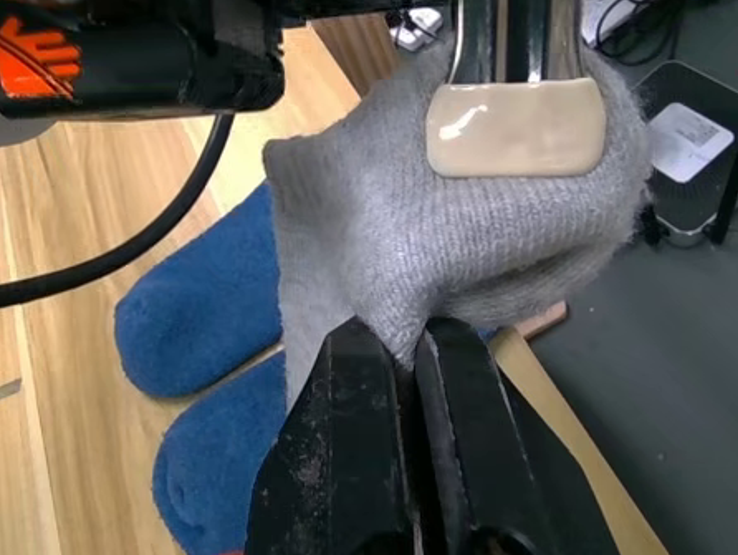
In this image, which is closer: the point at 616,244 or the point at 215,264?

the point at 616,244

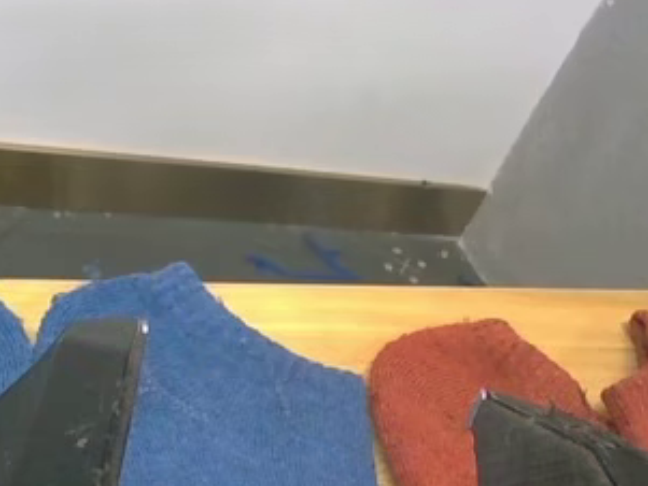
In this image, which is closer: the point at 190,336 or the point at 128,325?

the point at 128,325

